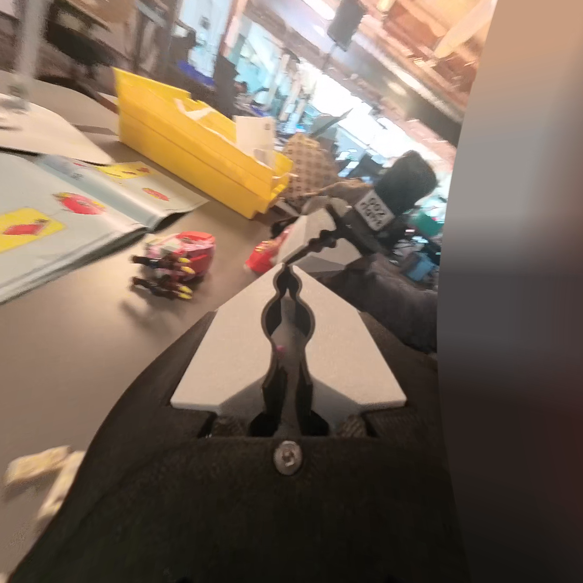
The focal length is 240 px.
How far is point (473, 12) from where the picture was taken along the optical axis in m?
3.355

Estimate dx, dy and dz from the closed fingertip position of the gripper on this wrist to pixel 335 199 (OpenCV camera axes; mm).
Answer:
(47, -84, 113)

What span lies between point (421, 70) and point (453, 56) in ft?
1.618

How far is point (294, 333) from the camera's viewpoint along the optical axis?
27.2 cm

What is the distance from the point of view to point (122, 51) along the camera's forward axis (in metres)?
2.570

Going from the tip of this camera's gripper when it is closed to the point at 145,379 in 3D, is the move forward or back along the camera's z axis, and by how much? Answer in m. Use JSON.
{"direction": "back", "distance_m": 0.082}

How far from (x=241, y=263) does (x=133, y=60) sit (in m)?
3.207

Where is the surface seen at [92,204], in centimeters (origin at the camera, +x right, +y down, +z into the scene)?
(-19.2, -8.4, 23.6)

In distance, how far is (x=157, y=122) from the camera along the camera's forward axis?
0.402 meters

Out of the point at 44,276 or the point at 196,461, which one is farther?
the point at 44,276

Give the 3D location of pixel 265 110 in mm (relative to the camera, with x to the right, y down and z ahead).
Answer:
(-505, -3524, 4760)

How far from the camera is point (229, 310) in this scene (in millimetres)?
96

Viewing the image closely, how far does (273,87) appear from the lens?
468.0 cm

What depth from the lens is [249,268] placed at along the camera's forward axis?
0.332 meters

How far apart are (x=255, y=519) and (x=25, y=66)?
52.5 centimetres

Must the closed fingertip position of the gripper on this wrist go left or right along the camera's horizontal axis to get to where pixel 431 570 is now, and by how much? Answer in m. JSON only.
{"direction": "right", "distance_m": 0.021}

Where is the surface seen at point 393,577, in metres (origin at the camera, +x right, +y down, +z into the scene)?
(0.015, 0.043, 0.037)

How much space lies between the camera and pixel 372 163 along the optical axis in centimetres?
261.1

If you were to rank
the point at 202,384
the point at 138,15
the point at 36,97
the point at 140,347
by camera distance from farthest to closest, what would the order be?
1. the point at 138,15
2. the point at 36,97
3. the point at 140,347
4. the point at 202,384

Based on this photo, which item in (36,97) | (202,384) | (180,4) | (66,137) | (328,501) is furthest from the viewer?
(180,4)

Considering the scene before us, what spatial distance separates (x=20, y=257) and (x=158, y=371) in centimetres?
18.5

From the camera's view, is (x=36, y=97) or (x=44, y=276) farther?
(x=36, y=97)

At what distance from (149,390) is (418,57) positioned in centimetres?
658.3

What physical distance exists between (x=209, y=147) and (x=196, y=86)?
132.11 inches

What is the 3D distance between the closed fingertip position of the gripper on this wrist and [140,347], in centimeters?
11.9

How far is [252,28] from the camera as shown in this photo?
439.0cm
